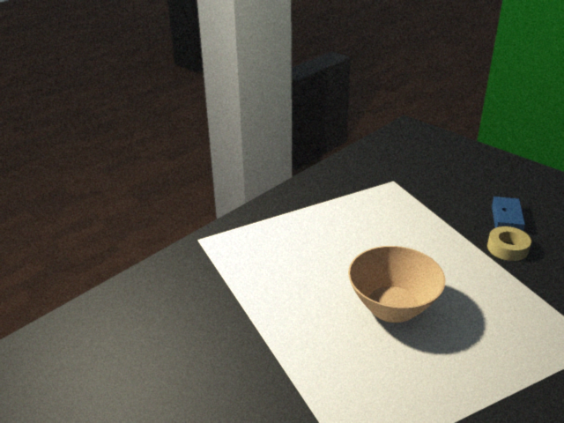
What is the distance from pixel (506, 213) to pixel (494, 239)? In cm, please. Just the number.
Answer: 7.3
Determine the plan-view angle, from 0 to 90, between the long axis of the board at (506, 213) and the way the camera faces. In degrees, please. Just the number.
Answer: 11
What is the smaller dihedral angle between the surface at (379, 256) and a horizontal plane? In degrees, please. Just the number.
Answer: 66
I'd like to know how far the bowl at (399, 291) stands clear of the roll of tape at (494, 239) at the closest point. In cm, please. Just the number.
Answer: 13.4
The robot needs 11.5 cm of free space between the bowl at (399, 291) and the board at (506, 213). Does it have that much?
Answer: yep
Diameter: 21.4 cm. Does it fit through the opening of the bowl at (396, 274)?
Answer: nope
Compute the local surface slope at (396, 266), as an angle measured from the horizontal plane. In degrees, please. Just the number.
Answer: 60
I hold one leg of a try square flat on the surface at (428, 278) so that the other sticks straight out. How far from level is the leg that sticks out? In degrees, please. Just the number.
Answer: 28
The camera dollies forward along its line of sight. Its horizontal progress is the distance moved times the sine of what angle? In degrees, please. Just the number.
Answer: 56
